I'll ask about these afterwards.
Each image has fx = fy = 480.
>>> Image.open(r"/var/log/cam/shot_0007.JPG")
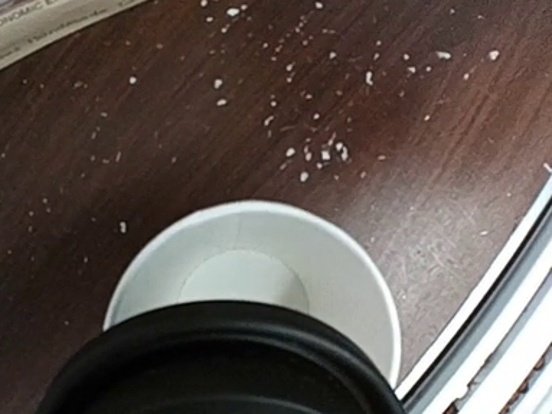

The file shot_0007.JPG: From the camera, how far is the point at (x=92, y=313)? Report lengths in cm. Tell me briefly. About 21.5 cm from the camera.
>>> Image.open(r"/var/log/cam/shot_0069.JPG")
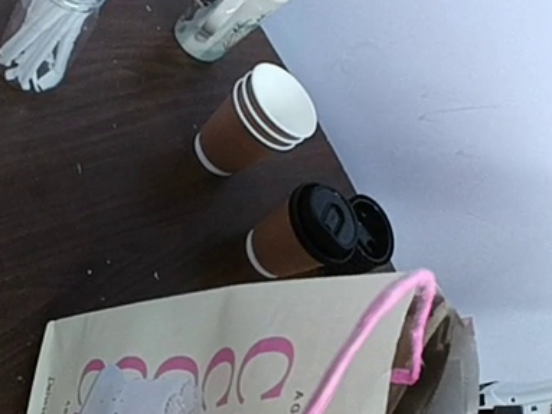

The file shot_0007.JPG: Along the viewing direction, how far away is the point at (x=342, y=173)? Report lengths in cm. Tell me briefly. Around 23.3 cm.
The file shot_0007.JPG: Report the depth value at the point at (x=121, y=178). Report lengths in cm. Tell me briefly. Looks like 22.2 cm.
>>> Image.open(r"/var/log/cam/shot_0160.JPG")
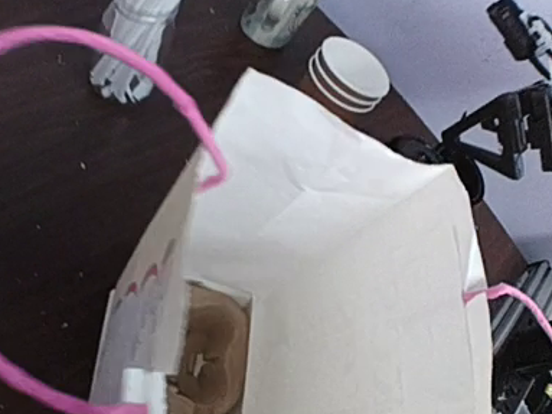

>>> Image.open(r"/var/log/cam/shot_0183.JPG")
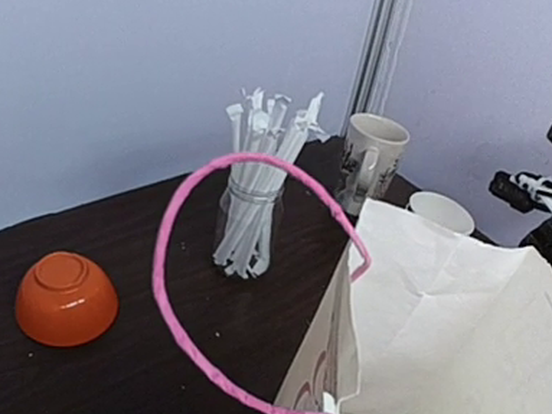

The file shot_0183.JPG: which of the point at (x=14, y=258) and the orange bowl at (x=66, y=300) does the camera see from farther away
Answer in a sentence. The point at (x=14, y=258) is the more distant one.
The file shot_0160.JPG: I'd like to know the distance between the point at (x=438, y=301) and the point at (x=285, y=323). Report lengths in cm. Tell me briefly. roughly 14.0 cm
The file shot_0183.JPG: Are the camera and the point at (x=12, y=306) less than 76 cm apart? Yes
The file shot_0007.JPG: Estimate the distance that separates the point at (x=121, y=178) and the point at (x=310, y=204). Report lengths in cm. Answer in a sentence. It comes to 9.1 cm.
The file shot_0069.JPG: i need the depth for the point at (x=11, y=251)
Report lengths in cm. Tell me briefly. Around 34.8 cm.
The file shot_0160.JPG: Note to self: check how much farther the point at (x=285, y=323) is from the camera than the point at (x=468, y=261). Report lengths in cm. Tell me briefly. Around 12.2 cm deeper.
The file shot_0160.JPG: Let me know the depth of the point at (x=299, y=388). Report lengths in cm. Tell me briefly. Roughly 29.2 cm from the viewpoint.
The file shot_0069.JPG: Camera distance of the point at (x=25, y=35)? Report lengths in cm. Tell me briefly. Roughly 37.2 cm from the viewpoint.
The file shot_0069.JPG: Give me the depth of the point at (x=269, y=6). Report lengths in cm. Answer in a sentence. I'd estimate 53.9 cm.
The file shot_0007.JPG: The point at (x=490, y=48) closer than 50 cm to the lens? Yes
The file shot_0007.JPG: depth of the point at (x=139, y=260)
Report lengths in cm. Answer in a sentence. Its depth is about 13.1 cm.
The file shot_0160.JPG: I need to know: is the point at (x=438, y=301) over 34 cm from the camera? No
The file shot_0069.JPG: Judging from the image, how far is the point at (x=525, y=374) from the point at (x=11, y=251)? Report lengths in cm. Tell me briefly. Estimated: 72.9 cm.
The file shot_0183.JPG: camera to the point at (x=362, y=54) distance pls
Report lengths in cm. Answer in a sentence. I'd say 91.9 cm.
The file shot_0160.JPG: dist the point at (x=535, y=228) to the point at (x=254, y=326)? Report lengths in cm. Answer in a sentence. The distance is about 57.6 cm.
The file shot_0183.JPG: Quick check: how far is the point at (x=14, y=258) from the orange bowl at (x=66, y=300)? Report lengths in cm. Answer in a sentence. I get 14.9 cm.
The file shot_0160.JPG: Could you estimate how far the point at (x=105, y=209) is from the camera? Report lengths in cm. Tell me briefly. Depth: 42.9 cm.
